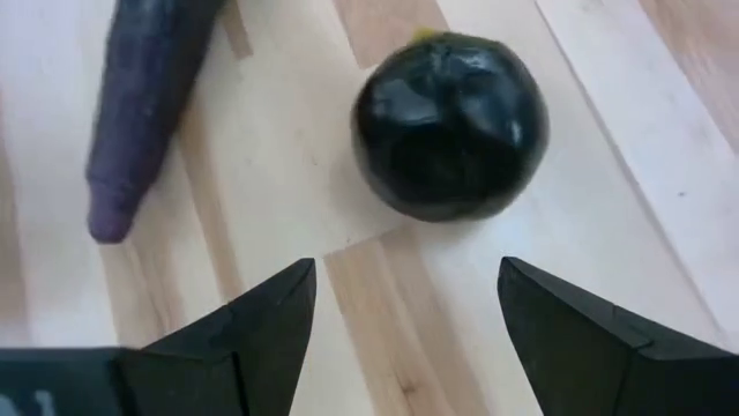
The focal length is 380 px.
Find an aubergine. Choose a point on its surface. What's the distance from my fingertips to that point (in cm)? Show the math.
Where the fingertips would meet: pixel (411, 272), depth ≈ 10.9 cm
Aubergine: pixel (449, 125), depth ≈ 10.6 cm
Ahead = object depth - fingertip depth = 10.6 - 10.9 = -0.3 cm
Right of the fingertips ≈ 1.0 cm
Down from the fingertips ≈ -4.2 cm
Total distance = sqrt(ahead^2 + right^2 + down^2) = sqrt((-0.3)^2 + 1.0^2 + (-4.2)^2) = 4.3 cm
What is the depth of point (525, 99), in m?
0.110
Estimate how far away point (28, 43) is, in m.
0.181
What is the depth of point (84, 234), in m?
0.159
